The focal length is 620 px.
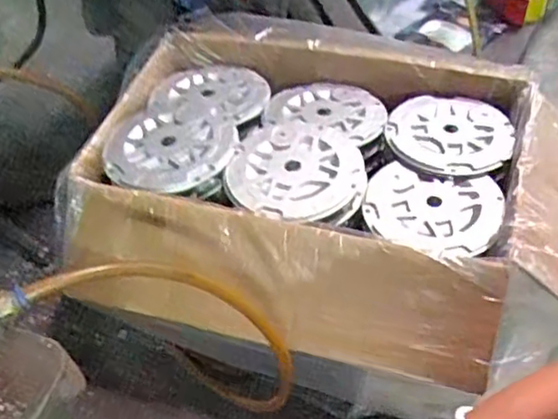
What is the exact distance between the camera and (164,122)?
2.260ft

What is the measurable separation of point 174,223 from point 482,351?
1.034ft

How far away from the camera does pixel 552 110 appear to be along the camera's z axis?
0.662 metres

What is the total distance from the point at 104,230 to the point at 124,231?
0.061ft

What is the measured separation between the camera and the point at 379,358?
0.560 meters

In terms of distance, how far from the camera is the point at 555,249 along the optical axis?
0.552 metres

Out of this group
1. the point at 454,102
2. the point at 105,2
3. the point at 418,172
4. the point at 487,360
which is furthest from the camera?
the point at 105,2

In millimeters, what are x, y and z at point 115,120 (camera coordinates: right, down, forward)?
(-170, -93, 677)

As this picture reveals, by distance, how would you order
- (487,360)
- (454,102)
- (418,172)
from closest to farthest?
(487,360) < (418,172) < (454,102)

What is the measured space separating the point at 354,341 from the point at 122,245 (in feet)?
0.816

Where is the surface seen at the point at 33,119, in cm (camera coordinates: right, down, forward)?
(-34.4, -12.5, 92.1)

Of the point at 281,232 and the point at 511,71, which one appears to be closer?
the point at 281,232

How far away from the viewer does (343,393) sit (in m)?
0.607

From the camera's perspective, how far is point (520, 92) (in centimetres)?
66.0

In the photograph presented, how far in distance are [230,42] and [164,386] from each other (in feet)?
1.359

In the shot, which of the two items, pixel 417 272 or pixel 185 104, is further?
pixel 185 104

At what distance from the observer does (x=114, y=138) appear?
0.668 metres

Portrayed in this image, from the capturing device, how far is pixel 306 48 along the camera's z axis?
0.751 meters

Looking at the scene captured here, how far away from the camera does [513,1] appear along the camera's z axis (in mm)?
1113

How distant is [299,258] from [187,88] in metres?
0.293

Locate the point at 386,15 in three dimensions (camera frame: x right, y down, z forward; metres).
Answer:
(0.195, -0.348, 1.133)

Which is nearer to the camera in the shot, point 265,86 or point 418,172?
point 418,172

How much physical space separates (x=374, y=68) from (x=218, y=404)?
419mm
